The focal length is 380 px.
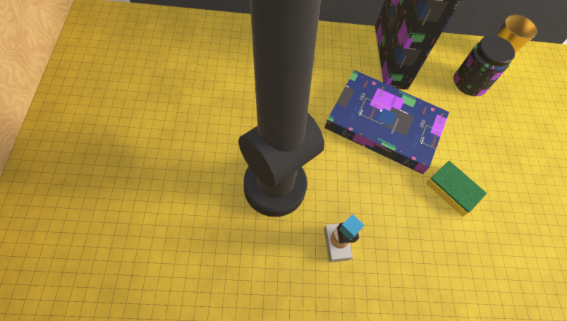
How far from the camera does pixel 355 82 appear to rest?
0.810 metres

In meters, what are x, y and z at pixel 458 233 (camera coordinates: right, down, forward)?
(0.326, 0.135, 0.703)

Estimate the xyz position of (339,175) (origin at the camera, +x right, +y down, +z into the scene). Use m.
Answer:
(0.109, 0.029, 0.739)

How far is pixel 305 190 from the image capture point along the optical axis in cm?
68.1

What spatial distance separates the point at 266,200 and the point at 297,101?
0.866ft

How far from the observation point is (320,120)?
79.5 centimetres

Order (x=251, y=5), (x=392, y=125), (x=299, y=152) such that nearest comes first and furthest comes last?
(x=251, y=5) < (x=299, y=152) < (x=392, y=125)

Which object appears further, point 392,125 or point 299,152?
point 392,125

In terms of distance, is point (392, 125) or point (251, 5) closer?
point (251, 5)

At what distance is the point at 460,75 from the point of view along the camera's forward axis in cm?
84.4

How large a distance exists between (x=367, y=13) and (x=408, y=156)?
0.757m

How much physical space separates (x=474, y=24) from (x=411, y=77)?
0.713 meters

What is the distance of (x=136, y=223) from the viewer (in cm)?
66.2

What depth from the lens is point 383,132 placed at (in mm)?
756

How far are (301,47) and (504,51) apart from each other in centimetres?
59.8

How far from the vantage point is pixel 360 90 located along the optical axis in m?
0.801

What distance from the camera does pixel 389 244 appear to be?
68.2cm

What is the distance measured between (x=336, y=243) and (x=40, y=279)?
1.562 ft

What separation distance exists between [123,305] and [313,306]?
0.301 metres

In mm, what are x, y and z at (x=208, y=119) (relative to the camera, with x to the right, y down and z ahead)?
(-151, -83, 773)

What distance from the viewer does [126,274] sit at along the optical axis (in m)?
0.622

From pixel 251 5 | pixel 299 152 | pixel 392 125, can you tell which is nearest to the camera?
pixel 251 5

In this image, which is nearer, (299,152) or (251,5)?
(251,5)
